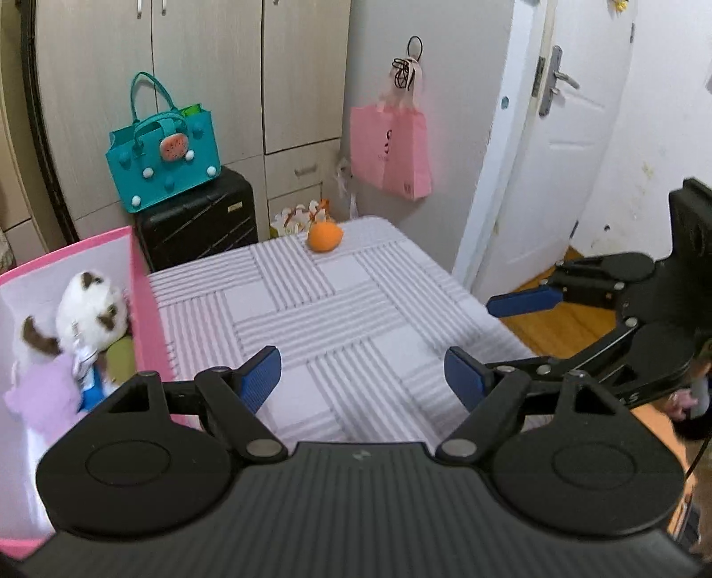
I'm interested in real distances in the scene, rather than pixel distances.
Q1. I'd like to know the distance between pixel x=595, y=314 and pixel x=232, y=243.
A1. Roughly 162.3 cm.

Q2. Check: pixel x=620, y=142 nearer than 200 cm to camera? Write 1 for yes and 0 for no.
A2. 1

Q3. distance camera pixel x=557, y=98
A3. Roughly 76.5 cm.

